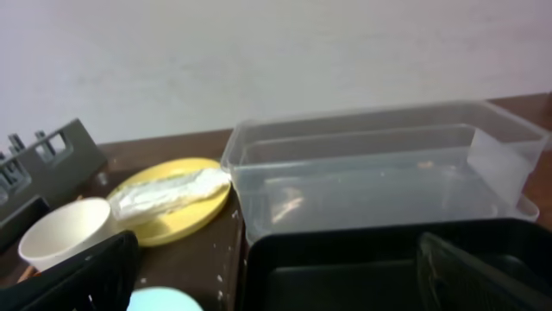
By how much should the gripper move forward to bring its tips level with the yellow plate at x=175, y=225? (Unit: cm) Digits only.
22.1
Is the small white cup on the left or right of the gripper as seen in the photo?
left
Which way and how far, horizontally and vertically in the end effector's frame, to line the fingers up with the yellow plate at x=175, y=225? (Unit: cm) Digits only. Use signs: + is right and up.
(-13.0, -16.5)
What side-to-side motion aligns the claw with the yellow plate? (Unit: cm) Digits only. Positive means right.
-13.0
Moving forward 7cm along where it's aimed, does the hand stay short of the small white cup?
yes
